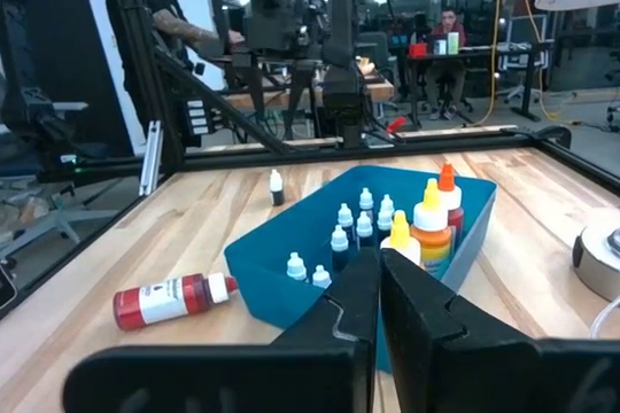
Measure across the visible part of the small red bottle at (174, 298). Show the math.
Actual span ≈ 3.5 cm
Edges: (170, 279), (179, 315)
Span in the image = √((179 - 170)² + (315 - 279)²) = 37 px
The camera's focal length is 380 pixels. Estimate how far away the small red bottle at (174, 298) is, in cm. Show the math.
Depth = focal length × actual span / span in the image = 380 × 3.5 / 37 = 35.9 cm
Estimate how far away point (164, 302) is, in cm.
33.2
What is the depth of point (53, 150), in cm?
74.0
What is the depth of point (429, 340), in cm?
6.5
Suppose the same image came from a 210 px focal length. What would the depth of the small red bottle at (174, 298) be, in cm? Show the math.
Depth = focal length × actual span / span in the image = 210 × 3.5 / 37 = 19.9 cm
